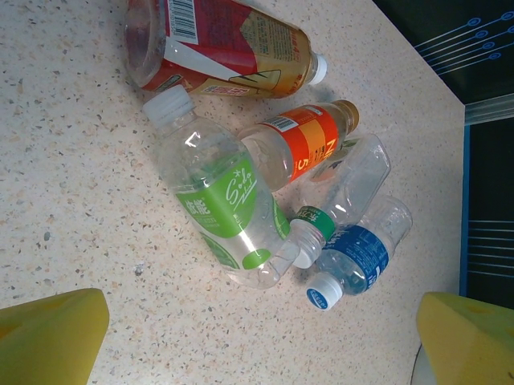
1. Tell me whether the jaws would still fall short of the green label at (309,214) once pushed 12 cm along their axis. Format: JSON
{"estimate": true}
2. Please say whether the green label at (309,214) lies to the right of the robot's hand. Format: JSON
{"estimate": true}
